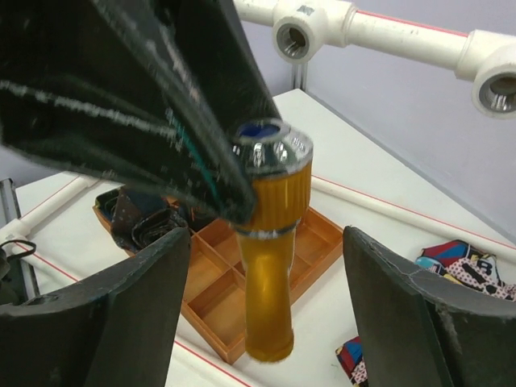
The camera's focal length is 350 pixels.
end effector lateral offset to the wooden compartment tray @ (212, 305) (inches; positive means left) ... 3
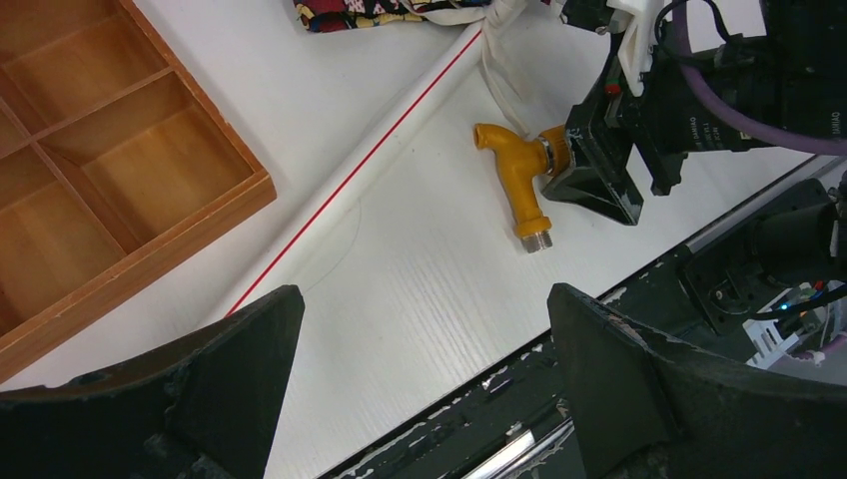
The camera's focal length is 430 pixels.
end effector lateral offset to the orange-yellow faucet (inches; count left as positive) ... -3
